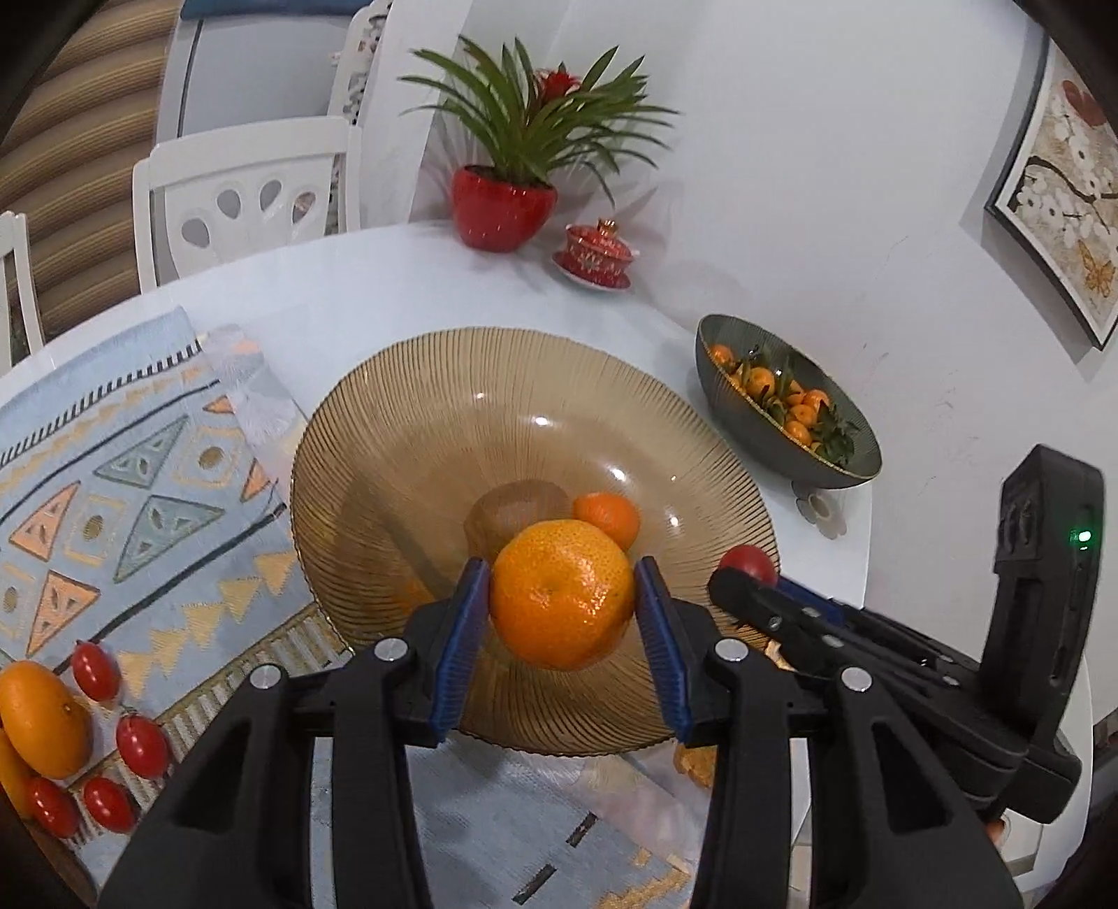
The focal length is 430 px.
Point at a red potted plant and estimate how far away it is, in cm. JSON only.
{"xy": [537, 121], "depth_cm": 41.5}
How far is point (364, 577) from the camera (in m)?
0.20
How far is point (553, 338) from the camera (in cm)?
31.0
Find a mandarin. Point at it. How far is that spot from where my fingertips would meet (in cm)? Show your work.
Where the fingertips would meet: at (559, 575), depth ≈ 13.1 cm
Mandarin: at (564, 588), depth ≈ 11.0 cm
Ahead = object depth - fingertip depth = 11.0 - 13.1 = -2.1 cm
Right of the fingertips ≈ 0.1 cm
Down from the fingertips ≈ -0.2 cm
Total distance = √(ahead² + right² + down²) = √((-2.1)² + 0.1² + (-0.2)²) = 2.1 cm
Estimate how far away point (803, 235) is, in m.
0.45
